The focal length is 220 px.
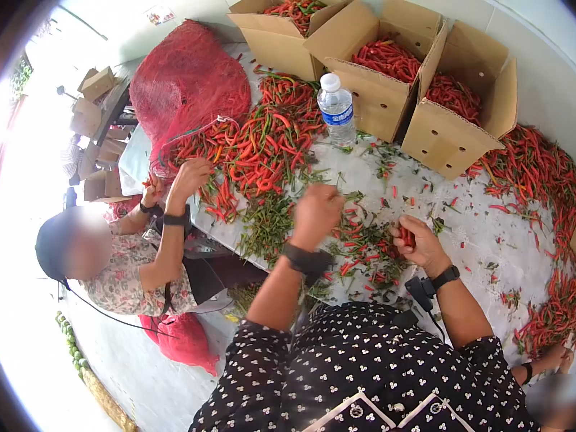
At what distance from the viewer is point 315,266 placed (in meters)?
0.396

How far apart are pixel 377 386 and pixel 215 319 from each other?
125.2cm

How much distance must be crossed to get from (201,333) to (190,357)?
0.190 meters

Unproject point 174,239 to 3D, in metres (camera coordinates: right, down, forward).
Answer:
(-0.282, 0.055, 0.494)

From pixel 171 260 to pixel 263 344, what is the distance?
36.0cm

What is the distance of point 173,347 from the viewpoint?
1.063 meters

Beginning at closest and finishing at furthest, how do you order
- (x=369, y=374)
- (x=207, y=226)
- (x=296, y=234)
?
(x=369, y=374), (x=296, y=234), (x=207, y=226)

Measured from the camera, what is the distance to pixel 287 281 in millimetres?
359

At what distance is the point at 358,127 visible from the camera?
1.583 ft

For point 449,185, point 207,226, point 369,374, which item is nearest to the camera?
point 369,374

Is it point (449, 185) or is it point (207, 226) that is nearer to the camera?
point (449, 185)

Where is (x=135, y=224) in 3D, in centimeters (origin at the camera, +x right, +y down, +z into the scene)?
(-60.5, 2.4, 72.0)

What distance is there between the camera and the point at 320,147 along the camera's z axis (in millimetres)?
521

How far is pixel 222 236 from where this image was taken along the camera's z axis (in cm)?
55.6

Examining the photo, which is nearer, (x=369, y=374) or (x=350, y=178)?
(x=369, y=374)

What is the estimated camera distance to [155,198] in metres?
0.620

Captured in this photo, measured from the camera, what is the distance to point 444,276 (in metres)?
0.309

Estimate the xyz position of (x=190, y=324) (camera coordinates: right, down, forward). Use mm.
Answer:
(-638, 670, 1191)

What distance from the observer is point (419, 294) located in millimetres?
326

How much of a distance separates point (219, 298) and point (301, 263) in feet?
3.381

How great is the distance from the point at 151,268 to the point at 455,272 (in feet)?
2.292

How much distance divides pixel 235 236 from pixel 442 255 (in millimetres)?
467

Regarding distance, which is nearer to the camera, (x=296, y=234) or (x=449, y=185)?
(x=296, y=234)
